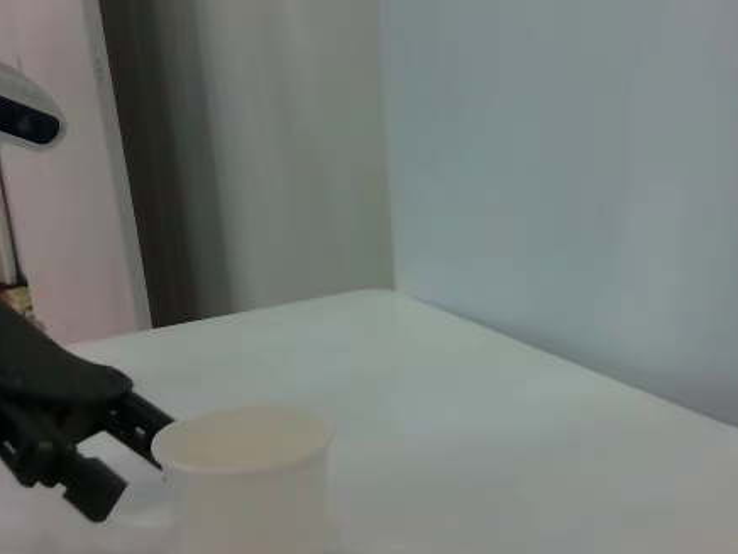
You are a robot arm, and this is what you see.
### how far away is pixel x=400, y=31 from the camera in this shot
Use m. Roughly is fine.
Roughly 0.85 m from the viewpoint.

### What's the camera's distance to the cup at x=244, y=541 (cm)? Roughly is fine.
Depth: 41 cm.

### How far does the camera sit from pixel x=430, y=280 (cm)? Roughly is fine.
I'd say 88 cm.

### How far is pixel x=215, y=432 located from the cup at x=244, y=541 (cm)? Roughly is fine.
Around 7 cm.

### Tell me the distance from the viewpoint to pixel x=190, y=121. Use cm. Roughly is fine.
Roughly 167 cm.

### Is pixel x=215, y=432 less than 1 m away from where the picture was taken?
yes

